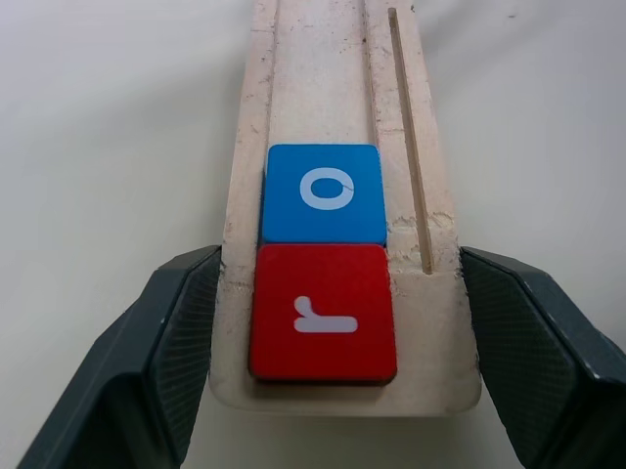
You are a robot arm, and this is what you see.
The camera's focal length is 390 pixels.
1. camera to the surface at (475, 307) distance pls
(in centimetres) Roughly is fine. Write numbers in words.
nine centimetres
2. Where along the depth axis is the surface at (229, 228), counting from the camera in centimetres? Roughly is fine. Write numbers in words.
ten centimetres
3. i need the depth for the tray seen at (421, 321)
(in centimetres) Roughly is fine. Write numbers in words. (Use "NOT_FOUND" if it's out of view.)
nine centimetres
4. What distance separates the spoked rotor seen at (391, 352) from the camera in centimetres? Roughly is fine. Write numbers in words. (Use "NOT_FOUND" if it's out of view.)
NOT_FOUND
